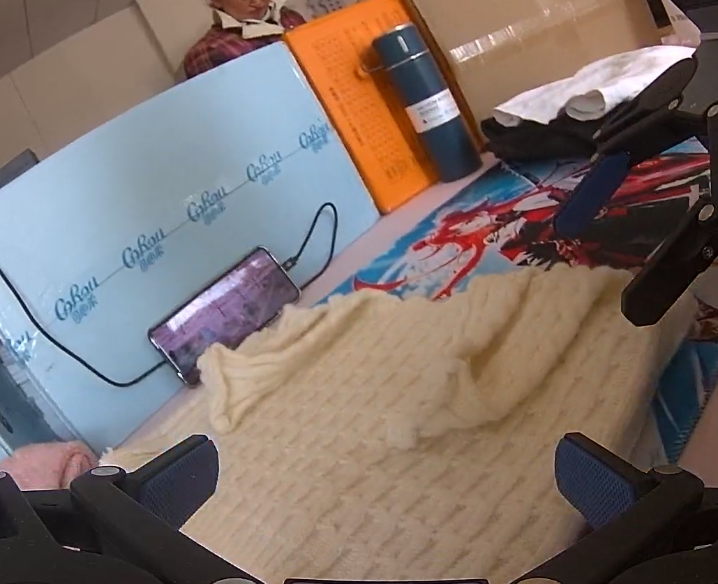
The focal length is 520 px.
From the camera's point of view, is the spot at pixel (17,62) more than 200 cm away?
=> Yes
Identify whichever of the spot at pixel (199,204) and the spot at pixel (348,506) lies farther from the camera. Reply in plain English.
=> It would be the spot at pixel (199,204).
How far is the spot at pixel (265,91) from me, looking through this camera? Reply in plain English.
=> Estimated at 59.5 cm.
